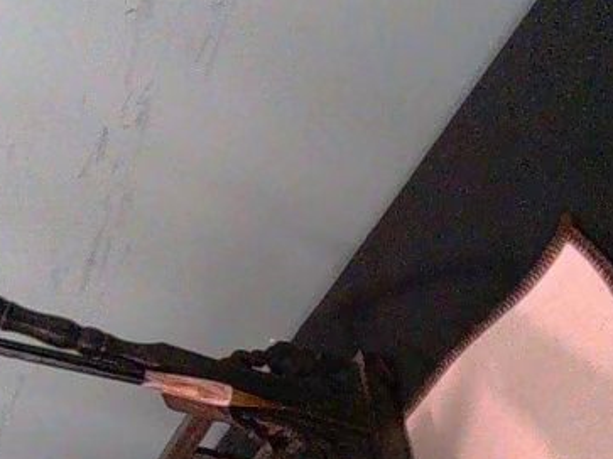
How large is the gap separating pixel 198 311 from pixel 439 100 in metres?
0.227

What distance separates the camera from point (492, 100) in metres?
0.369

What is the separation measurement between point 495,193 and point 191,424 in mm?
187

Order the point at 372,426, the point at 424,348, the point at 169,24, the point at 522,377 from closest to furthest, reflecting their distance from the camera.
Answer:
the point at 522,377 → the point at 372,426 → the point at 424,348 → the point at 169,24

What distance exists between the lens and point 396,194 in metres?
0.446

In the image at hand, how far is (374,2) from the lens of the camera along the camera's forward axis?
14.52 inches

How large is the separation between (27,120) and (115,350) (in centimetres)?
17.9

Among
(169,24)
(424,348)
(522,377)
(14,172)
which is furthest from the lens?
(14,172)

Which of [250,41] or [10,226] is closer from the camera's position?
[250,41]

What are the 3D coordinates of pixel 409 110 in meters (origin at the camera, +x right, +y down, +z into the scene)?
(0.062, -0.071, 0.408)

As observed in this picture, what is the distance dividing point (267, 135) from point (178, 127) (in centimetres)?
5.3

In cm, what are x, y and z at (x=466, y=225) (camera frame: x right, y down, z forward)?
(8.3, -0.2, 34.8)

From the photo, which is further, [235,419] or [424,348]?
[424,348]

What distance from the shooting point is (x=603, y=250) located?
258 millimetres

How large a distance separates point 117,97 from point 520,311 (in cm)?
24.9

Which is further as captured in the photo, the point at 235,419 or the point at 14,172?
the point at 14,172

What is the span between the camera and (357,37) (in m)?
0.379

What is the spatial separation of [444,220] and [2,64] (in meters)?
0.255

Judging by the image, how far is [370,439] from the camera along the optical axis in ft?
1.026

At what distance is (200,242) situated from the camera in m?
0.452

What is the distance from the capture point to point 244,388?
0.287m

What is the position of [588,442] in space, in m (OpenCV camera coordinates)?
(0.100, 0.076, 0.230)

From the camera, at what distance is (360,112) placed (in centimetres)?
40.6
